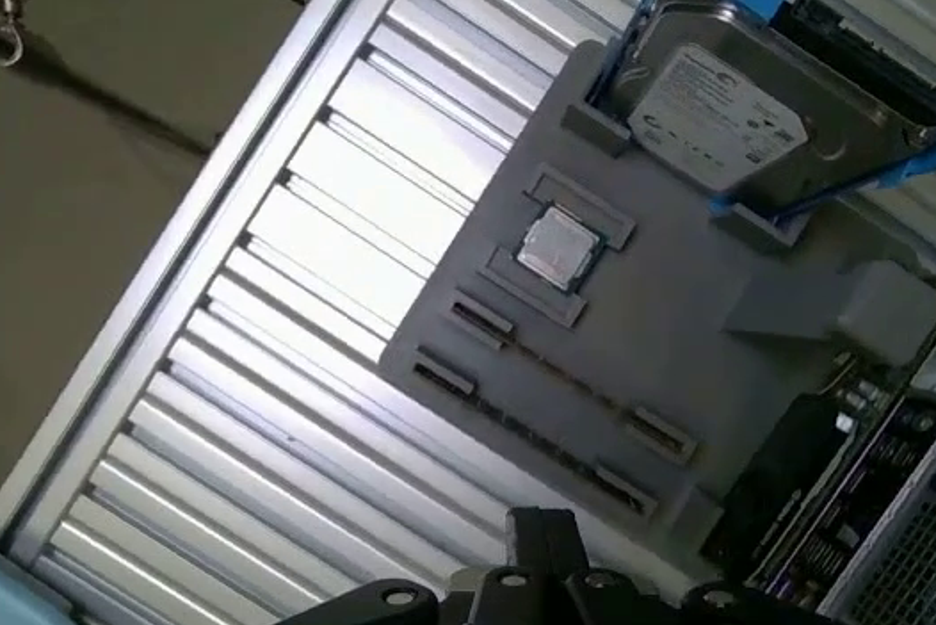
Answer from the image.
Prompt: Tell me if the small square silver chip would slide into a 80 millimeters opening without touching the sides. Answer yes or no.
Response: yes

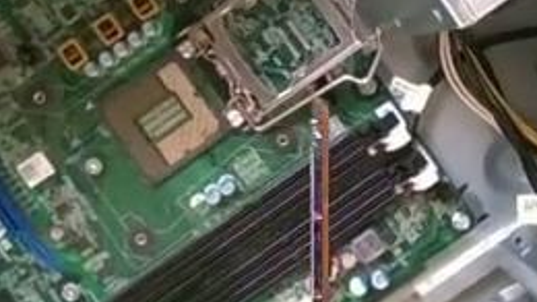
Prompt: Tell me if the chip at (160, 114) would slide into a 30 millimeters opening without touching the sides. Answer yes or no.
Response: no

